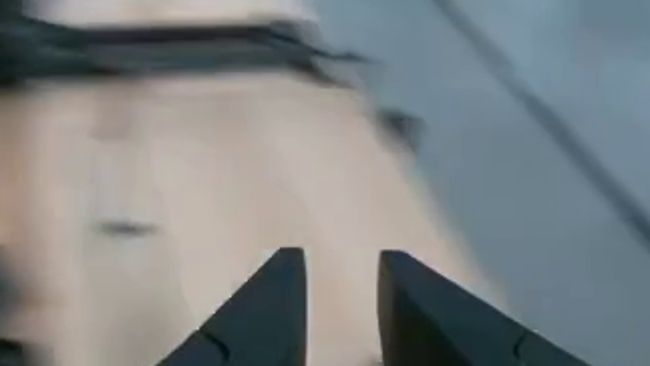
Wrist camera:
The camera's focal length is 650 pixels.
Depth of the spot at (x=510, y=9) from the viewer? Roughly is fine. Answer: 3.19 m
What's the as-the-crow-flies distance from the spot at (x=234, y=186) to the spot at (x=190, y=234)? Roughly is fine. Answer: 0.08 m
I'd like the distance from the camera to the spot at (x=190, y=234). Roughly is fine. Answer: 0.59 m
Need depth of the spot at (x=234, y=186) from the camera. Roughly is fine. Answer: 0.64 m
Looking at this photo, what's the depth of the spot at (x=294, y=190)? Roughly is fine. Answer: 0.66 m
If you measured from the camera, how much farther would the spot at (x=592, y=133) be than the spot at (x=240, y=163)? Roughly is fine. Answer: 1.92 m
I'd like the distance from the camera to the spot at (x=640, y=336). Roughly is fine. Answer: 1.89 m
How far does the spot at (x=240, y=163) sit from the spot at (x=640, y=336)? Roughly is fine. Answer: 1.63 m
